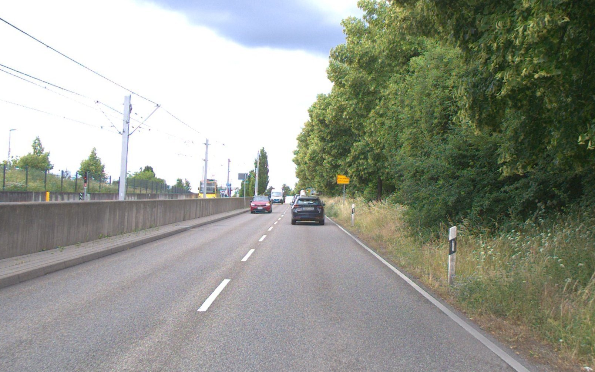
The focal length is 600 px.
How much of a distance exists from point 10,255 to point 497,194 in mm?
11020

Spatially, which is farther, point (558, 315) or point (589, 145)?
point (589, 145)

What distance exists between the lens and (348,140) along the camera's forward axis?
3787 cm

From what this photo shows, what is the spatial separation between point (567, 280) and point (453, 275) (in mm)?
2954

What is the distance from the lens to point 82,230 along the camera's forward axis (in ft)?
51.9

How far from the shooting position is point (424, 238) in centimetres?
1520

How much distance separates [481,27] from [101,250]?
36.1ft

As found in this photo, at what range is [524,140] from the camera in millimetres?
8665

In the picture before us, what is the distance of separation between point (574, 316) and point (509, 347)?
887 mm

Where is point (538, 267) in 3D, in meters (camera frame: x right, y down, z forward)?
(3.65, 1.17, 8.93)

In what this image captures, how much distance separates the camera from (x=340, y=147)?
35405mm

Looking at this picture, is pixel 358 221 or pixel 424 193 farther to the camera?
pixel 358 221

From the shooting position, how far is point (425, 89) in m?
17.5

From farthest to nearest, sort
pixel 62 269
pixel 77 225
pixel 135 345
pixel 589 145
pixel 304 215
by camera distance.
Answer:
pixel 304 215 > pixel 77 225 > pixel 62 269 > pixel 589 145 > pixel 135 345

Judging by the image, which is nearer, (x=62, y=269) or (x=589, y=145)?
(x=589, y=145)

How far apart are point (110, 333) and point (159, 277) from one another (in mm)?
4498

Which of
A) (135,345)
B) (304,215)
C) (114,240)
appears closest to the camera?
(135,345)

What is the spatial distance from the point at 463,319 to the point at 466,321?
4.2 inches

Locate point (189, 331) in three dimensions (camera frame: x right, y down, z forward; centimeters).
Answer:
(-124, 158, 687)

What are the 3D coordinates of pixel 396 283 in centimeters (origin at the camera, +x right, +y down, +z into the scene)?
(179, 169, 1076)

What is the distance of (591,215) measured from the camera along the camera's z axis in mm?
12310

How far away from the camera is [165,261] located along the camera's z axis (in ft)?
45.6

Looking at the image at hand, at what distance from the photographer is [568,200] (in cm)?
1360
